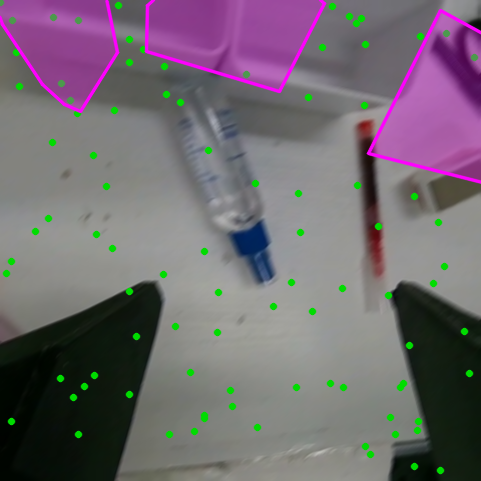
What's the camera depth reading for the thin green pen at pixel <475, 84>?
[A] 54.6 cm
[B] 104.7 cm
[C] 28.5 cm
C
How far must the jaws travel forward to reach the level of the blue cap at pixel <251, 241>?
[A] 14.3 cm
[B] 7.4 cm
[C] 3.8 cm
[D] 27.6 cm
B
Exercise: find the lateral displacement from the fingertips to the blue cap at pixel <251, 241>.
1.9 cm to the left
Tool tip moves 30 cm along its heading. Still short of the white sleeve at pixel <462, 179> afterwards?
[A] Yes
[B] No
B
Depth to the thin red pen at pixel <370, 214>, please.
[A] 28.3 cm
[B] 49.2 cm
A
